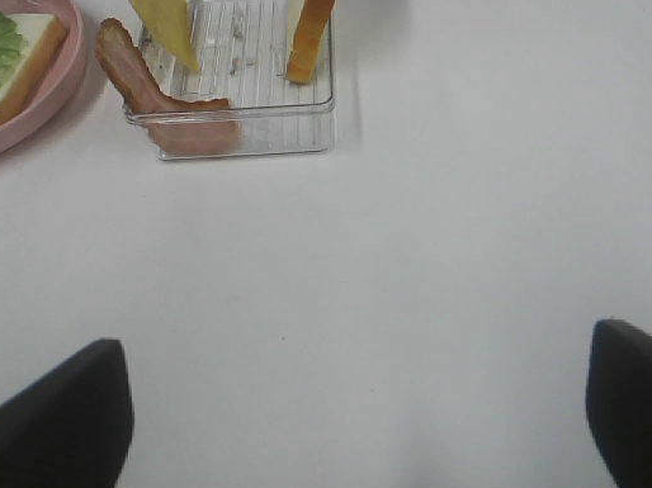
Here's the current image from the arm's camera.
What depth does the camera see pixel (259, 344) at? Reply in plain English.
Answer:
Approximately 36.3 cm.
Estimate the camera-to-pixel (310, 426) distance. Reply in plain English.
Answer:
Roughly 33.7 cm.
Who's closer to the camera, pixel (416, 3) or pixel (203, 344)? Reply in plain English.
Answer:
Pixel (203, 344) sits closer.
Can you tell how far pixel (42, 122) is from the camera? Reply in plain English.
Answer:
The camera is 45.0 cm from pixel (42, 122).
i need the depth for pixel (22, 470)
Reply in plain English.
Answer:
Close to 8.7 cm.
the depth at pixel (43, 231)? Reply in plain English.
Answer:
It's roughly 41.6 cm from the lens.
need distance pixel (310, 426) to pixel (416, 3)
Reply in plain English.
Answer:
Somewhere around 35.1 cm.
